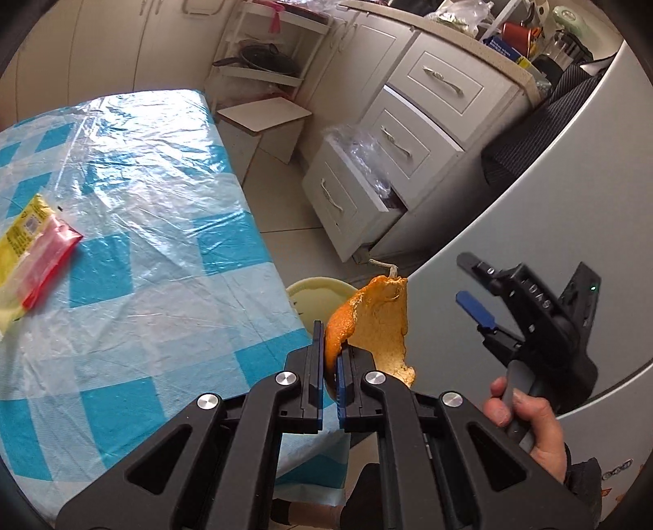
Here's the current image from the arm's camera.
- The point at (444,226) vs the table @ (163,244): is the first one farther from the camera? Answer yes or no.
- Yes
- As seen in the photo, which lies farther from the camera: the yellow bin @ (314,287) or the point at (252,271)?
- That would be the yellow bin @ (314,287).
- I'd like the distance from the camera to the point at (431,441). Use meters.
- Around 0.060 m.
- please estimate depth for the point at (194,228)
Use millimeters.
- Approximately 177 mm.
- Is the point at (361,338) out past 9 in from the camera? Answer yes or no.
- No
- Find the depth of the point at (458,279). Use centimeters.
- 39.3 cm.
